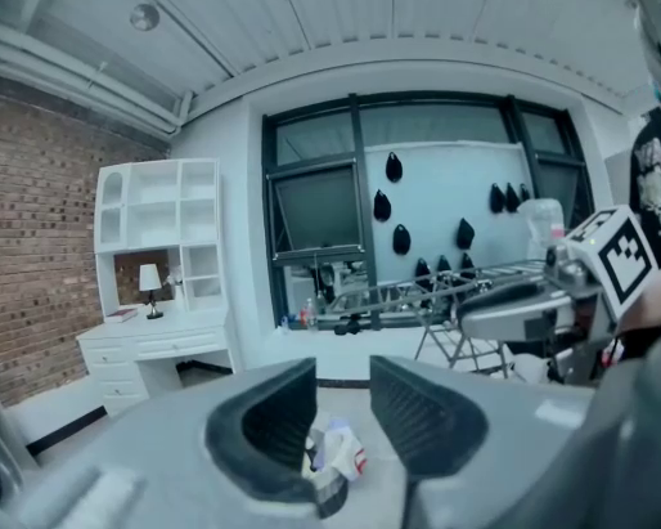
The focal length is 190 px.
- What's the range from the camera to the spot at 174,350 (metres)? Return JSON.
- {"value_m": 0.87}
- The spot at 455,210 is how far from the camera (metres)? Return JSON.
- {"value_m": 1.44}
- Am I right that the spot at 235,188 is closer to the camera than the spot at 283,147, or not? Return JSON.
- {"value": true}
